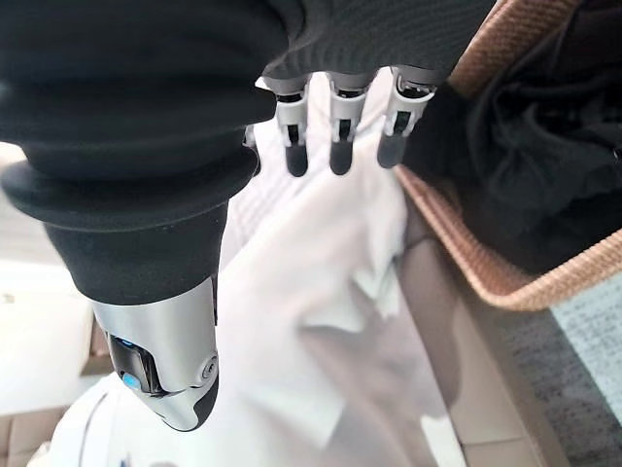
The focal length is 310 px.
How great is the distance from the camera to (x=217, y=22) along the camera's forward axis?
0.053m

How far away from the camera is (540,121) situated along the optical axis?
13.04 inches

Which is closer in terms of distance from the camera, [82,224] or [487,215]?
[82,224]

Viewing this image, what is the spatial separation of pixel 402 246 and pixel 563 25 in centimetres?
29.3

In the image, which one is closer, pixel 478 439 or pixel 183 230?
pixel 183 230

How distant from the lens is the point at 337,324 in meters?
0.354

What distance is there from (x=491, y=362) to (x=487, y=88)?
321 millimetres

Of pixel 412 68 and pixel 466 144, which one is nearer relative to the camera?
pixel 412 68

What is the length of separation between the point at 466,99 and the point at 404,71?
0.371m

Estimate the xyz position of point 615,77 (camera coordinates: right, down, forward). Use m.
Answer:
(0.315, -0.169, 0.295)

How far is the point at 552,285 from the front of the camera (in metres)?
0.277

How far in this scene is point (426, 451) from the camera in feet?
1.005

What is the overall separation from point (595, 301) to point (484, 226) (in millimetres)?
185

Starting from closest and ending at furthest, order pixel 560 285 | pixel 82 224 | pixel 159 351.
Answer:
pixel 82 224, pixel 159 351, pixel 560 285

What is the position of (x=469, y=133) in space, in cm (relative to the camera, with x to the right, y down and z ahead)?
(21.5, -14.3, 38.5)

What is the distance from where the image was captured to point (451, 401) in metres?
0.312

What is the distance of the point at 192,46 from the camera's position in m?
0.051

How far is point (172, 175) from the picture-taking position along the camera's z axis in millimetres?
60

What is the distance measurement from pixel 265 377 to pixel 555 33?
488 mm

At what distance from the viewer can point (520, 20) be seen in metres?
0.345

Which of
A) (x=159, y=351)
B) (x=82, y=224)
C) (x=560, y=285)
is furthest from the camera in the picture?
(x=560, y=285)

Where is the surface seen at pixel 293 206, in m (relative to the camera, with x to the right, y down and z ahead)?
(-0.006, -0.059, 0.437)

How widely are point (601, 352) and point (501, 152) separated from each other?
0.285m
